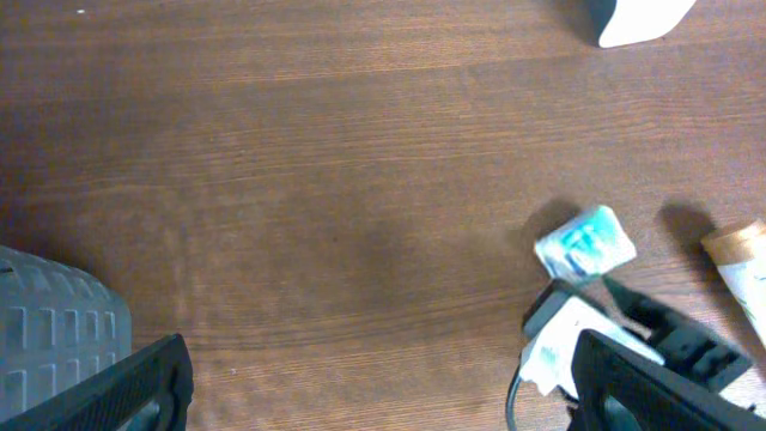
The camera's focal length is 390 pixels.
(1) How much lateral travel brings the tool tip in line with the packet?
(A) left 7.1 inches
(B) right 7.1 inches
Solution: B
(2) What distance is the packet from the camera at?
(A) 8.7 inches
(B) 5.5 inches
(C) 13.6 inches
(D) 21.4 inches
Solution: C
